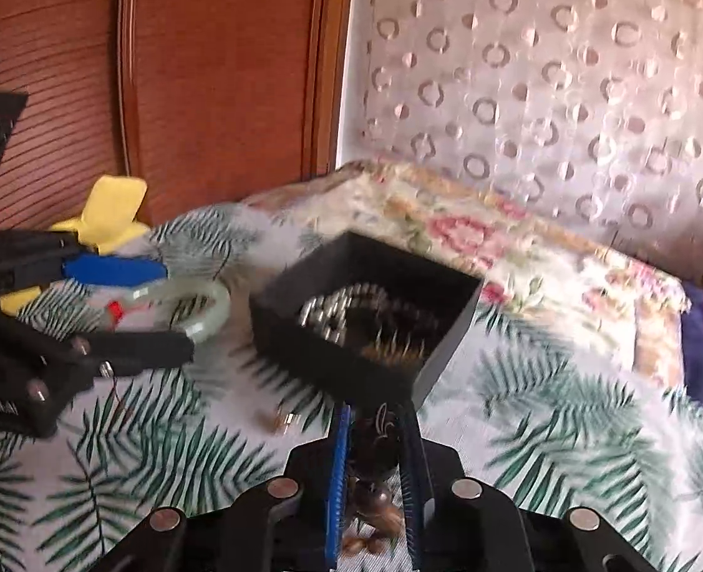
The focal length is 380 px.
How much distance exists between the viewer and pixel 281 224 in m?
0.462

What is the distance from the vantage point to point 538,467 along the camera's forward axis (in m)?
0.208

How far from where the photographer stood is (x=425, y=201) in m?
1.272

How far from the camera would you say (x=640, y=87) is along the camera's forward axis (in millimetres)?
1248

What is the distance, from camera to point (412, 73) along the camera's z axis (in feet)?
6.226

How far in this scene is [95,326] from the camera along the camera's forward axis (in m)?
0.298

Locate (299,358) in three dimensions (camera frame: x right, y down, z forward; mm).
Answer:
(-35, 47, 251)

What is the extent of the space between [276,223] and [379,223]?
2.176 feet

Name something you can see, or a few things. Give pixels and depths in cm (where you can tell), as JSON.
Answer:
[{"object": "brown wooden bead bracelet", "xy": [372, 450]}, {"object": "box", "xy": [339, 364], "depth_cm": 22.9}]

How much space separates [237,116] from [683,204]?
78.19 inches

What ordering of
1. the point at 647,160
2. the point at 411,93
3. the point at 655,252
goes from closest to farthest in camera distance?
the point at 647,160, the point at 655,252, the point at 411,93

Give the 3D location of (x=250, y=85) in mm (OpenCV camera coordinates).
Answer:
(-310, -610, 1028)

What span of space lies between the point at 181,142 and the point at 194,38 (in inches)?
11.49

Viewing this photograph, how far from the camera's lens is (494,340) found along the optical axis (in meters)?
0.309

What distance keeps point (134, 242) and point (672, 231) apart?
7.046ft

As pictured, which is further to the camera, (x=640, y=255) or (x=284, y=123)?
(x=640, y=255)

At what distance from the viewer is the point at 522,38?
1.481m

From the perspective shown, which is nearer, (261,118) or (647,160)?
(261,118)
